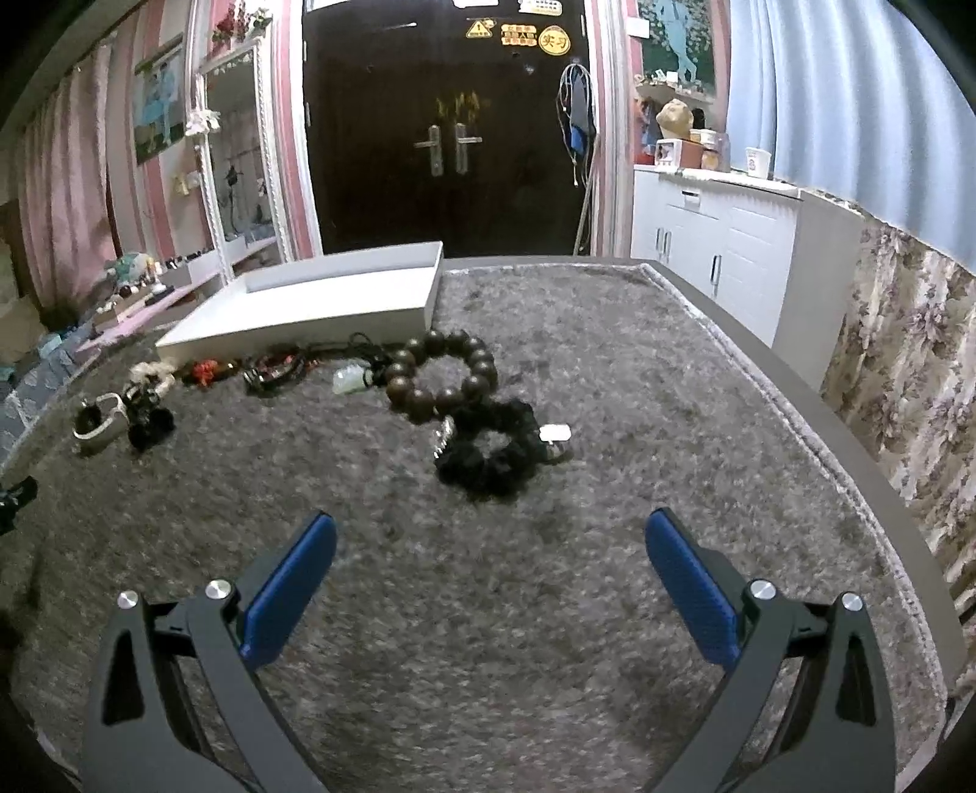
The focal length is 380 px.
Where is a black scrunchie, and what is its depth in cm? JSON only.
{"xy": [510, 466], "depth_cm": 18.1}
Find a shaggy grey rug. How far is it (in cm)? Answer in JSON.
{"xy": [473, 645], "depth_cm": 12.2}
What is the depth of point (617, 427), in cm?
22.0
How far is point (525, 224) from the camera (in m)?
1.76
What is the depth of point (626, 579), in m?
0.14
